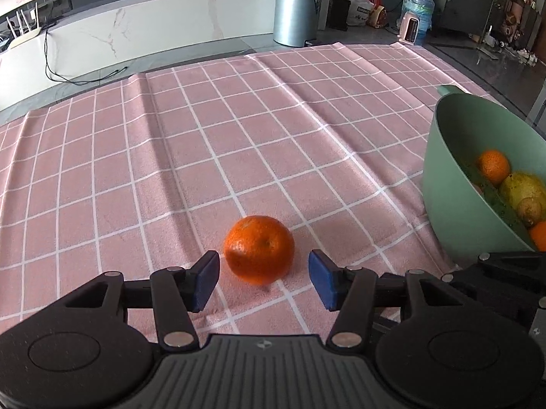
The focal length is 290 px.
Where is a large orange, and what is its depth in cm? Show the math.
Pixel: (258, 246)
Edge pixels: (233, 226), (285, 273)
Span in pixels = √((285 − 233)² + (273 − 226)²) = 70 px
Real span ≈ 4.2 cm
Depth = focal length × real span ÷ span in pixels = 290 × 4.2 ÷ 70 = 17.4 cm
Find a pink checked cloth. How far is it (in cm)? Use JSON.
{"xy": [133, 177], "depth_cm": 23.1}
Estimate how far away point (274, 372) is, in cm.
5.1
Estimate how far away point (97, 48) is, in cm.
113.2
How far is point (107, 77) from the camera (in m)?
1.162
